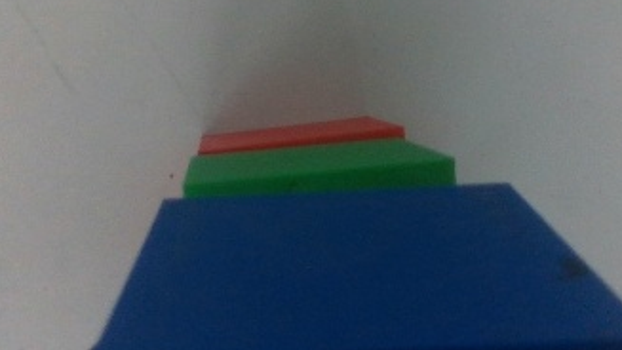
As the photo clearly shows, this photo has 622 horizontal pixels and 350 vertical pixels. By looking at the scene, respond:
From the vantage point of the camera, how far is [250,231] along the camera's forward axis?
5.67 inches

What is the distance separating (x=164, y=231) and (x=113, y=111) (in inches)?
4.10

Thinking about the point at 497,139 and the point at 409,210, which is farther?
the point at 497,139

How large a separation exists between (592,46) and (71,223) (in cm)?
15.9

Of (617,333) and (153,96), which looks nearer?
(617,333)

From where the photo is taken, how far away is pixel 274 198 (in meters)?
0.165

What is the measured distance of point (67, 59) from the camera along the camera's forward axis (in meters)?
0.241

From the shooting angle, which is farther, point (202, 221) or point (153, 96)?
point (153, 96)

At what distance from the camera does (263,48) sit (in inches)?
9.59

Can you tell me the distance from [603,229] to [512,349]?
0.562 feet

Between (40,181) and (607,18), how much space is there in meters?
0.170

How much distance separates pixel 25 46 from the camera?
9.46 inches

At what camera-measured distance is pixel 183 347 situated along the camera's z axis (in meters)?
0.099

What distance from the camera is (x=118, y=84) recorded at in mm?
243

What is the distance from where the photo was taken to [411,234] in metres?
0.137

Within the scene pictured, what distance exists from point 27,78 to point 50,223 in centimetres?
4.1

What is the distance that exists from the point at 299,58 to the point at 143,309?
0.143 m

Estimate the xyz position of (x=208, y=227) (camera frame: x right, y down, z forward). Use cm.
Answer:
(-1.8, 0.9, 14.8)

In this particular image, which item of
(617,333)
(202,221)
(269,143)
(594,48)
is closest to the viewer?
(617,333)

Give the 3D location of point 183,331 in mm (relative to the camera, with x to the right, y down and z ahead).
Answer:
(-15, 19, 103)

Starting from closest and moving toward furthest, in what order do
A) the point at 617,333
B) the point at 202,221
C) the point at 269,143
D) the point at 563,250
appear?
the point at 617,333
the point at 563,250
the point at 202,221
the point at 269,143

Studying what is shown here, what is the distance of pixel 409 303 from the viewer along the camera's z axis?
0.110 m

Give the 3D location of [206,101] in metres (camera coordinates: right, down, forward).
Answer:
(-0.030, -0.021, 0.245)
